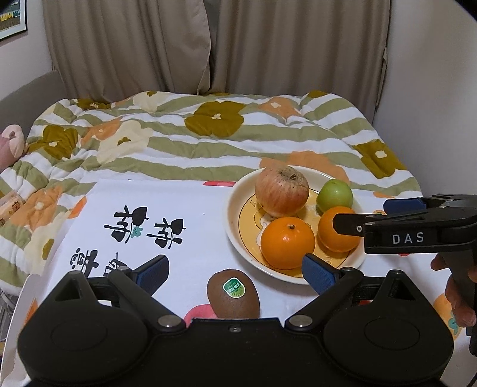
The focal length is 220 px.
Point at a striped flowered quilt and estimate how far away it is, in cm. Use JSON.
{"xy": [209, 140], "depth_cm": 80.7}
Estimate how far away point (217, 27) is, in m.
0.874
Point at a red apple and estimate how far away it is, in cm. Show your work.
Location: (281, 190)
Opposite edges: (257, 177), (304, 204)
Size in the image = sqrt((304 - 257)^2 + (204 - 177)^2) = 54 px
Actual size ≈ 7.1 cm
Depth = focal length * actual size / size in the image = 220 * 7.1 / 54 = 28.9 cm
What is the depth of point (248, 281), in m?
0.214
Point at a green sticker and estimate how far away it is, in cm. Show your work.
Location: (233, 293)
Opposite edges: (228, 295), (241, 281)
Size in the image = sqrt((241 - 228)^2 + (295 - 281)^2) = 19 px
Actual size ≈ 1.9 cm
Depth = focal length * actual size / size in the image = 220 * 1.9 / 19 = 22.0 cm
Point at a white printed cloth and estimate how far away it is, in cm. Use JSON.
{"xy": [166, 214], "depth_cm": 32.1}
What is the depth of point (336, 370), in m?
0.040
